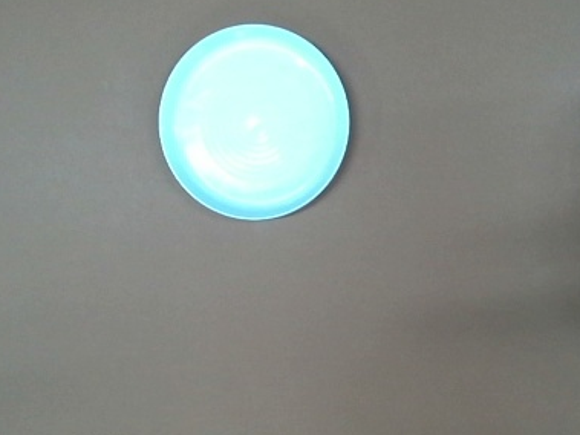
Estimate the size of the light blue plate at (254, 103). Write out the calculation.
Actual size ≈ 18.5 cm
Edges: (254, 25), (254, 219)
Size in pixels = 219 − 25 = 194 px
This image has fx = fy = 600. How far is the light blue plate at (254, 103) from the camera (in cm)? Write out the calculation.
Depth = focal length × actual size / size in pixels = 600 × 18.5 / 194 = 57.2 cm
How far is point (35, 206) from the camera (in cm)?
60.7
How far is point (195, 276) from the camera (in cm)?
60.8
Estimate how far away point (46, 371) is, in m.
0.627
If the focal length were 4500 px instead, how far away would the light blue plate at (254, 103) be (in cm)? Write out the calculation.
Depth = focal length × actual size / size in pixels = 4500 × 18.5 / 194 = 429.1 cm
